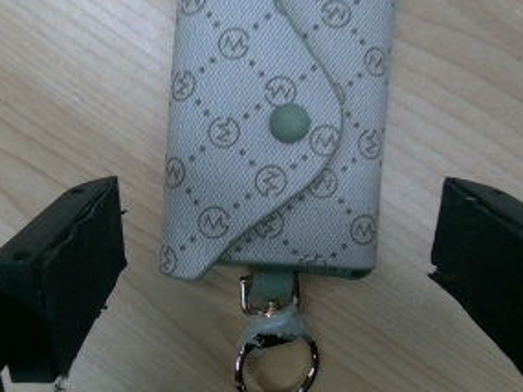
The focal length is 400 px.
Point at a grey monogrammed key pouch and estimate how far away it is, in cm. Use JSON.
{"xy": [283, 44], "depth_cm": 10.3}
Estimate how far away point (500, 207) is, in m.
0.08
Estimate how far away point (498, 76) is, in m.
0.14
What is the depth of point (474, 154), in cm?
13.5
